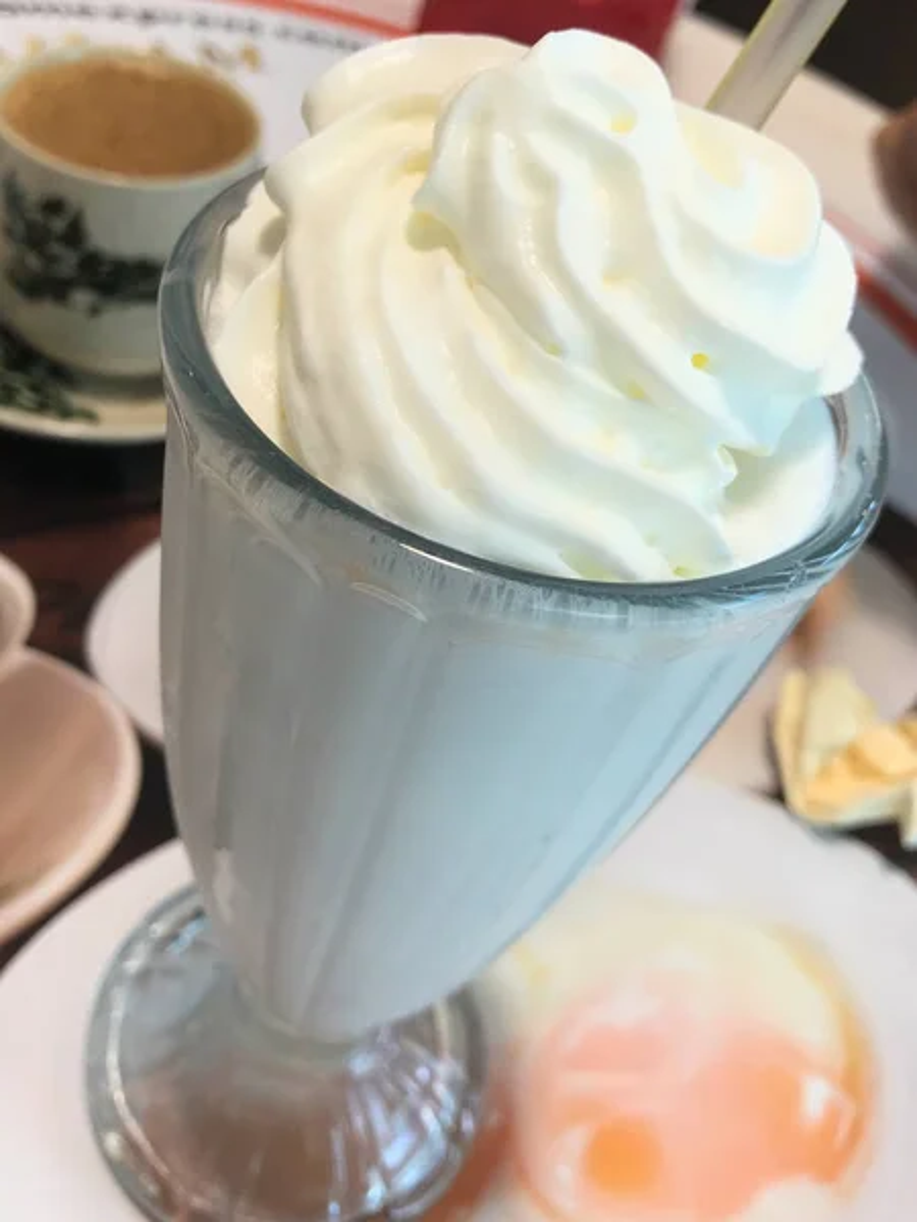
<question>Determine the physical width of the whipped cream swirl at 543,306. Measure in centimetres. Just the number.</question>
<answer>8</answer>
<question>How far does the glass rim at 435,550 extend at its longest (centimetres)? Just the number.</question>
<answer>9</answer>
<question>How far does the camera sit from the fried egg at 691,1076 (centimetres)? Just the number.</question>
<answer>35</answer>
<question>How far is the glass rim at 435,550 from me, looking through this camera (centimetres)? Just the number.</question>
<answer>24</answer>
